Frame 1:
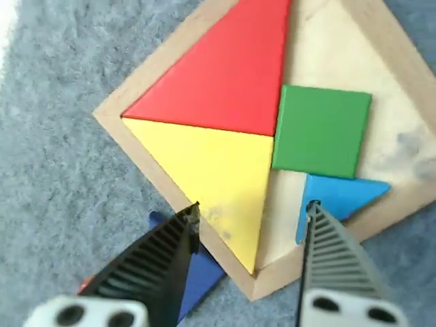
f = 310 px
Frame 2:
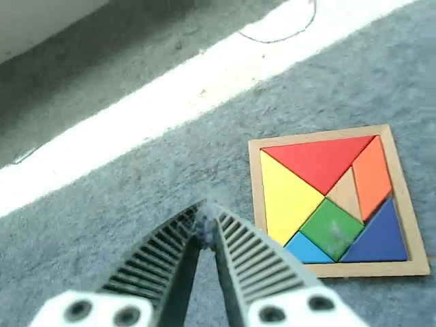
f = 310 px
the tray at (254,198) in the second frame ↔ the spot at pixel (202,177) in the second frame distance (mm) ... 55
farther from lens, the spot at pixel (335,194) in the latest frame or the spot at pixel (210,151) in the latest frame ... spot at pixel (210,151) in the latest frame
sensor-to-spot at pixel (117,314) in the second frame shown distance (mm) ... 72
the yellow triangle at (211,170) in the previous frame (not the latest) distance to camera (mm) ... 141
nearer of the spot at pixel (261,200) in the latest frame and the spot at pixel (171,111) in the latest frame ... spot at pixel (261,200) in the latest frame
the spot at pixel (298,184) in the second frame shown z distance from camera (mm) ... 264
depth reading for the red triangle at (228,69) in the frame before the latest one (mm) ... 129
